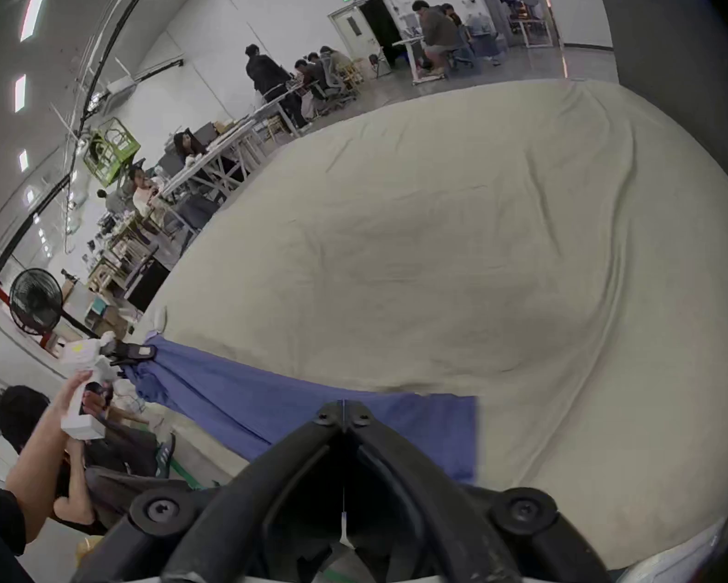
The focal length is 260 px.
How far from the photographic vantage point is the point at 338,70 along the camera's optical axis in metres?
3.564

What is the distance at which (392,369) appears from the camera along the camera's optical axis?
0.317m

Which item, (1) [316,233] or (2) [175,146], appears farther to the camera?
(2) [175,146]

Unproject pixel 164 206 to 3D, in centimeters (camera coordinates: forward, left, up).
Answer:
(199.5, 195.5, 84.8)

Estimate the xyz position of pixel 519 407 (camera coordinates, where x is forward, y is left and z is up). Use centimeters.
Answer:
(22.9, -16.6, -12.1)

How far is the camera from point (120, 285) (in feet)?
9.562

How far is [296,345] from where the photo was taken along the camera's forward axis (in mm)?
402

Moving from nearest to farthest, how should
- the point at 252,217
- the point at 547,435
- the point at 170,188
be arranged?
1. the point at 547,435
2. the point at 252,217
3. the point at 170,188

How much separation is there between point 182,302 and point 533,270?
88.4cm

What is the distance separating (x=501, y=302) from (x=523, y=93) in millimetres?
924

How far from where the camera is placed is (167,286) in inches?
33.00

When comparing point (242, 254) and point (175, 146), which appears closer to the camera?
point (242, 254)

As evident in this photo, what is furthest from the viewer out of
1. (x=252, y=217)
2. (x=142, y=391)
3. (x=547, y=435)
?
(x=252, y=217)

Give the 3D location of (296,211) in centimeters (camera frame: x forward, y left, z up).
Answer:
(69.5, 18.8, 22.6)

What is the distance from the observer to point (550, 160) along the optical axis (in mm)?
418

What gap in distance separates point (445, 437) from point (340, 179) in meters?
0.679

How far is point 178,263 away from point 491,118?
4.257ft

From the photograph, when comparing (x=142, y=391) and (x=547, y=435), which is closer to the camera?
(x=547, y=435)

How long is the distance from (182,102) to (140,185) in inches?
305.31

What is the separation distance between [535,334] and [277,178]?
1.049 meters

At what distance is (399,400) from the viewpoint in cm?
28.1

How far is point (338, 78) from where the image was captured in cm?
344.7

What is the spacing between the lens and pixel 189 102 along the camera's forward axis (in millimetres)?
5901
